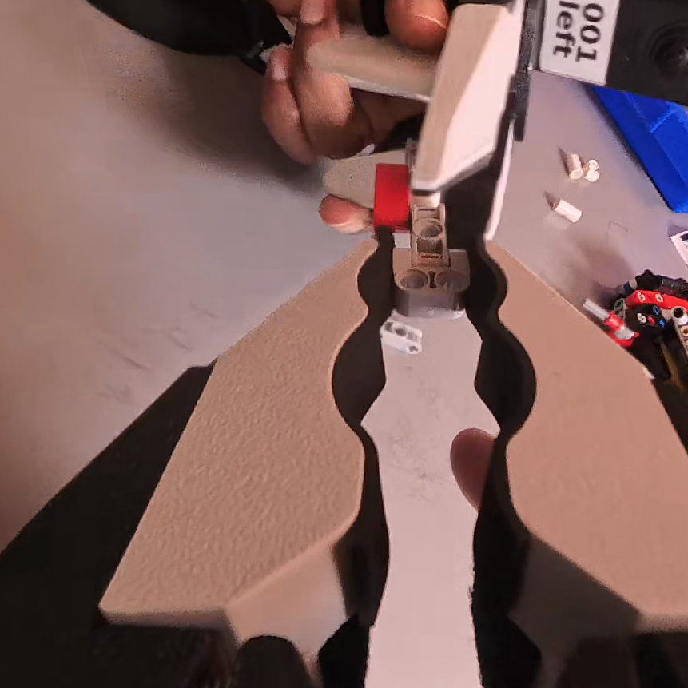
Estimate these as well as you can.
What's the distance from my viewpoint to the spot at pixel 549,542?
It's about 6.9 cm away.

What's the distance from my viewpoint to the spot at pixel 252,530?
It's about 7.5 cm away.

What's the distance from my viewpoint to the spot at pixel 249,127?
It's about 27.9 cm away.

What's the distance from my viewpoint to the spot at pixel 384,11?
It's about 19.5 cm away.

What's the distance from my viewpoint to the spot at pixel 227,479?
It's about 8.1 cm away.

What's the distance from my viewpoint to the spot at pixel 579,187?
It's about 39.2 cm away.

